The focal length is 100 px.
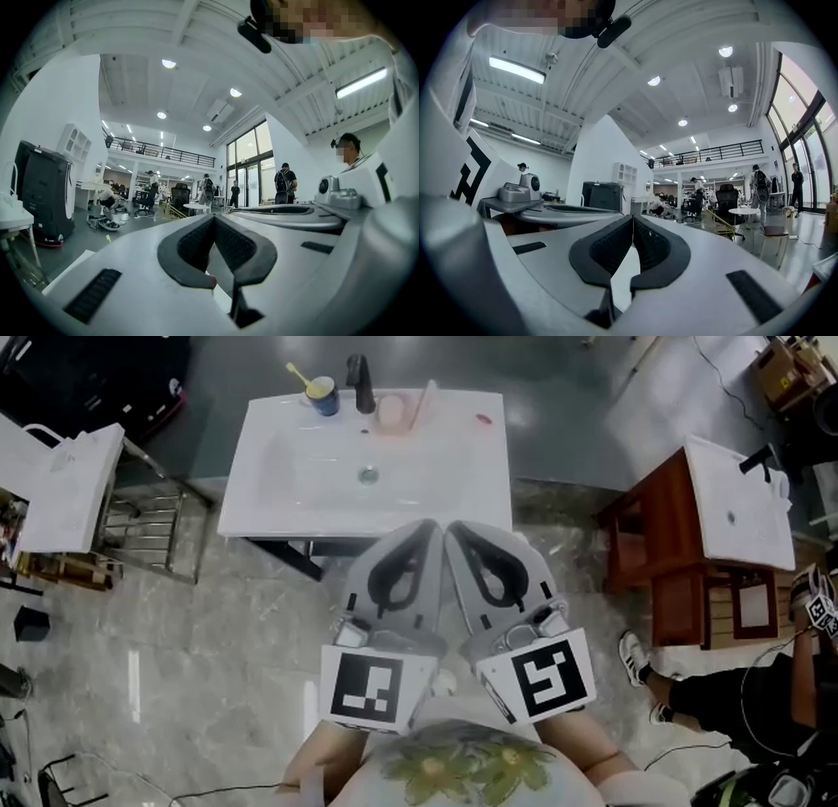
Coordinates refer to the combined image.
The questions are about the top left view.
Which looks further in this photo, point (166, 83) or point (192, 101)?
point (192, 101)

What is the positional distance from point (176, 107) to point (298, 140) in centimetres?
548.3

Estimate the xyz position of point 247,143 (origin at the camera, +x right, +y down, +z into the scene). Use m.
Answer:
(1.832, -1.232, 4.942)

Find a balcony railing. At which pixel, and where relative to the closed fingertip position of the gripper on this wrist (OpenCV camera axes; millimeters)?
[160,153], offset (-3141, -880, 5422)

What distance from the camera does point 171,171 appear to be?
574.5cm

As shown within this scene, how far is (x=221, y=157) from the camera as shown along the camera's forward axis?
639.3cm

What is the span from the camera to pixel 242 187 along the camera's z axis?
4821 millimetres

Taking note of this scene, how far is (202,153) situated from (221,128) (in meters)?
2.04

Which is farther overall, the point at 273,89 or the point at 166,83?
the point at 166,83

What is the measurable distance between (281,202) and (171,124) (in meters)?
6.40

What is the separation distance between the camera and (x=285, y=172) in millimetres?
1962

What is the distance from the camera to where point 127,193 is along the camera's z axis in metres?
4.36

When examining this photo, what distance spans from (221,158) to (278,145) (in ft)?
12.21

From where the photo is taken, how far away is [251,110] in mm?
3875

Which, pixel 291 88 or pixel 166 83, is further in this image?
pixel 166 83

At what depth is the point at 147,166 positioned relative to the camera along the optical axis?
16.751 feet

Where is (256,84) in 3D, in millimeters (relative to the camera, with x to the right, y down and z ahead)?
(626, -1162, 1095)

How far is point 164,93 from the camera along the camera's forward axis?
3.75 metres
